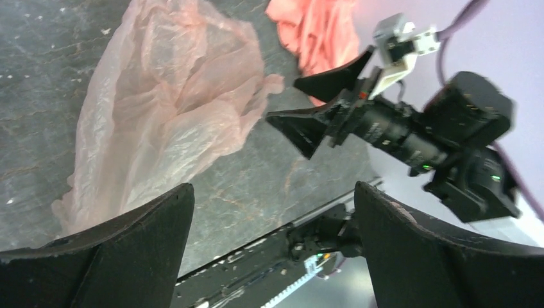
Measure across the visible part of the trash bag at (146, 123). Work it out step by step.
Real size ≈ 15.6 cm
Edges: (87, 93), (215, 160)
Size in pixels = √((215 − 87)² + (160 − 93)²) = 144 px
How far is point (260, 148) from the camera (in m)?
0.515
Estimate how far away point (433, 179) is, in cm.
32.2
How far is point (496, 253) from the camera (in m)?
0.055
